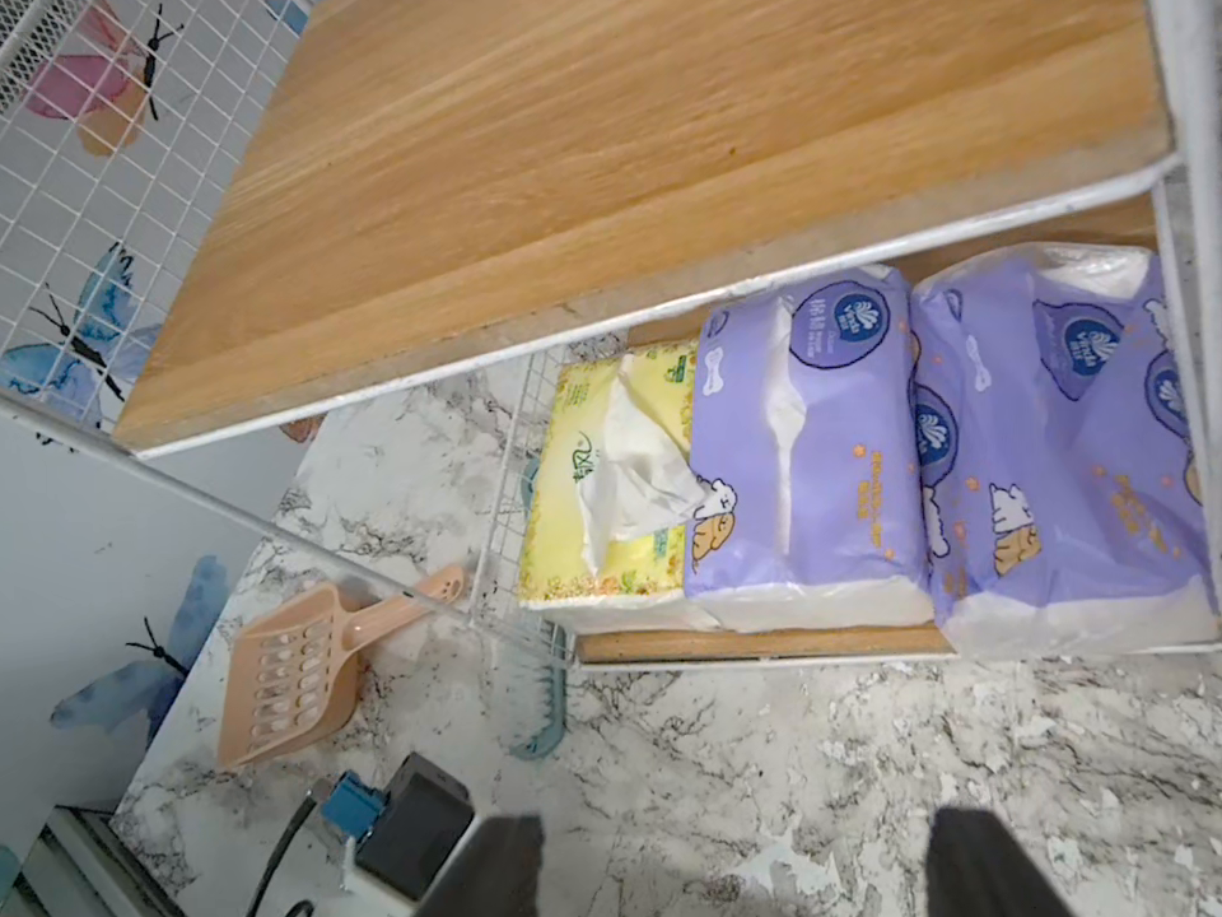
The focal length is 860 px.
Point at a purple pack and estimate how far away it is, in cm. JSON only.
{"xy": [1057, 465], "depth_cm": 30.4}
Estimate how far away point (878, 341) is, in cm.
35.4
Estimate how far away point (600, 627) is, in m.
0.417
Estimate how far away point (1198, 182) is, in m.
0.127
